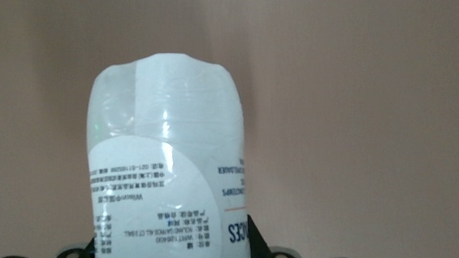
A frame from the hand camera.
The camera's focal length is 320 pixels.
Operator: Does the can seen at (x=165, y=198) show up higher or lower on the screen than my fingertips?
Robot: higher
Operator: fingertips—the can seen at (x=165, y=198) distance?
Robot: roughly 74 mm
